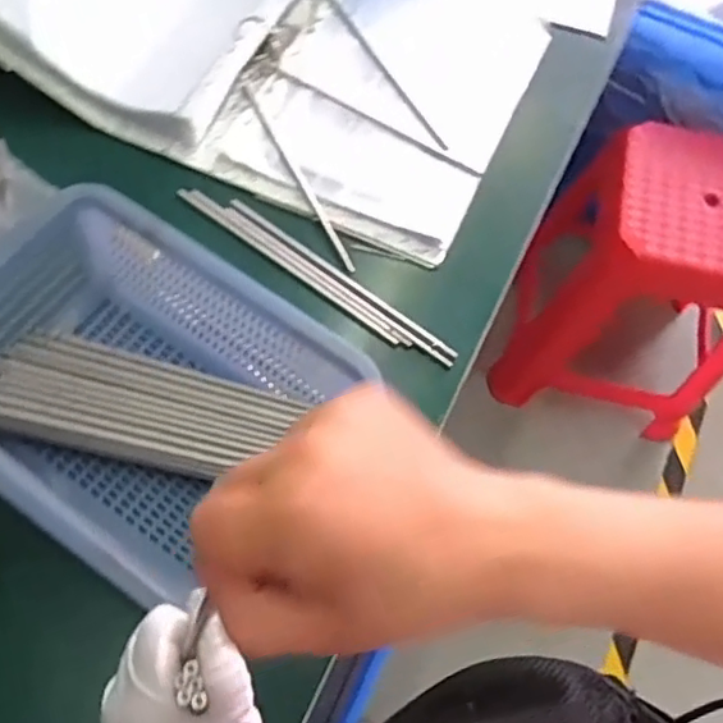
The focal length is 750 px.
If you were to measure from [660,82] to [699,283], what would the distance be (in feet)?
1.11

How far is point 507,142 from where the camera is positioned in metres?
0.75

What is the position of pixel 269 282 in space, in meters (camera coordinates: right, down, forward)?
(-0.085, -0.069, 0.669)

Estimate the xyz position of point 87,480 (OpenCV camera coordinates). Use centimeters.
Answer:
(-21.5, 9.4, 56.0)

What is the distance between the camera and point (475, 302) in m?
0.77

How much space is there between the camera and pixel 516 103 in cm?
77.7

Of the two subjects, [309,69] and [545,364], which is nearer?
[309,69]

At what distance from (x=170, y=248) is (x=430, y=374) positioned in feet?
0.79

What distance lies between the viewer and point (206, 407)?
56.0cm

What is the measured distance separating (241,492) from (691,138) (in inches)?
45.50

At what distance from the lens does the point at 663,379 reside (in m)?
1.58

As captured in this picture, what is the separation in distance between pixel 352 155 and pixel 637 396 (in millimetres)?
826

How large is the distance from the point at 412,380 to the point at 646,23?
0.82 metres

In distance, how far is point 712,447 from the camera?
2100mm

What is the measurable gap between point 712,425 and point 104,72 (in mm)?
1856

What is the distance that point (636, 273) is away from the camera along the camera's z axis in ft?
3.67

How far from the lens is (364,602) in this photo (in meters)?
0.22

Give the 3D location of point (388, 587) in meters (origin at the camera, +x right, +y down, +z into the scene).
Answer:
(0.007, 0.068, 0.223)

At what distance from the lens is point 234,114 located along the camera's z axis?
731 mm
